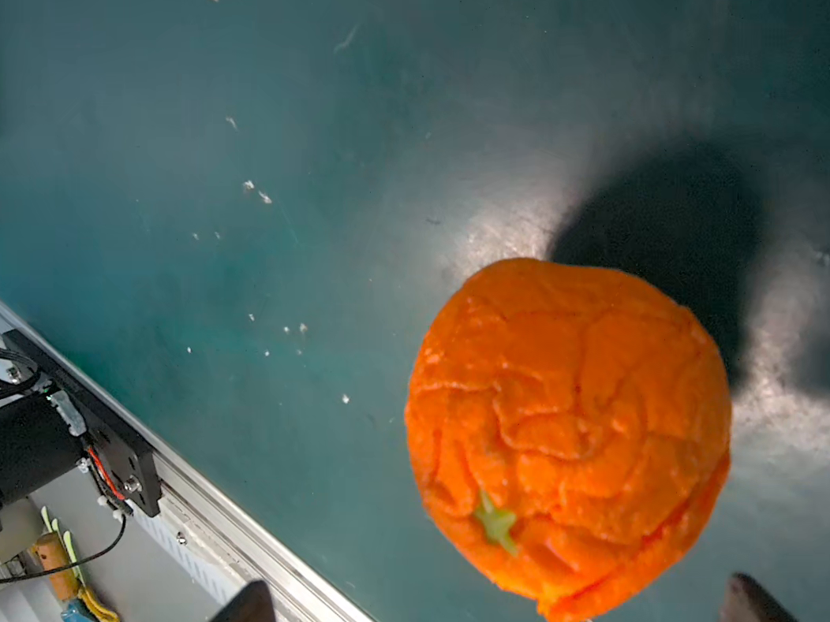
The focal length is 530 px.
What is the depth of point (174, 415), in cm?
32.2
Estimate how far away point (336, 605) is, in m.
0.293
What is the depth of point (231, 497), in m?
0.321
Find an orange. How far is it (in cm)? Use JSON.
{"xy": [566, 405], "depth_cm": 8.4}
